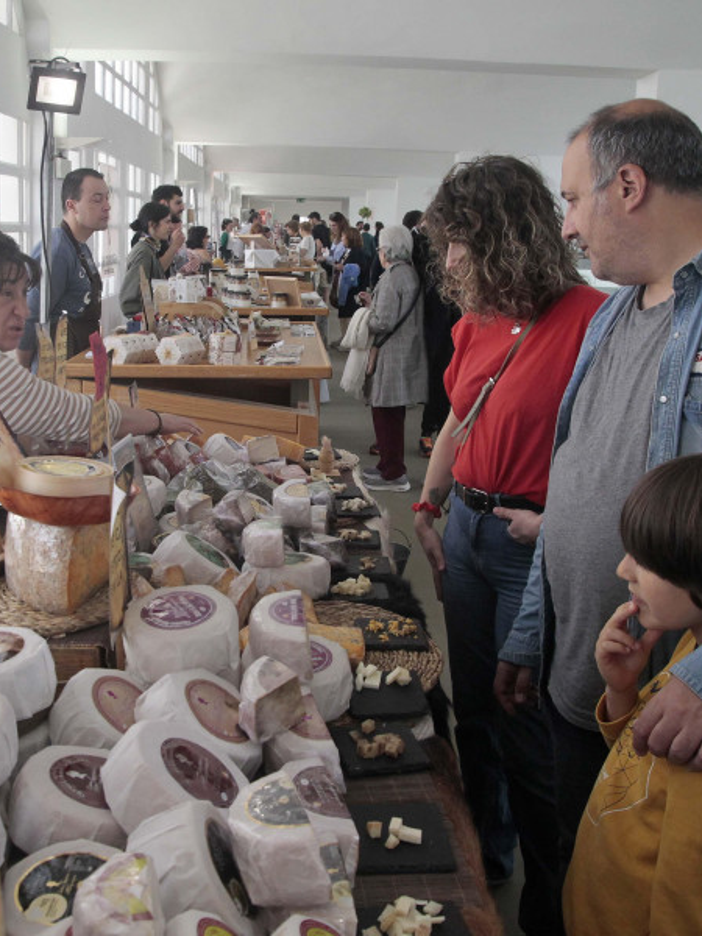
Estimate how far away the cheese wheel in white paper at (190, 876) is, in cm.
82.7
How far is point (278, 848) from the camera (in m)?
0.83
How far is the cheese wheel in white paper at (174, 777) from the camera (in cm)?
93.4
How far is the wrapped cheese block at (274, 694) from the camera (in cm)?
109.2
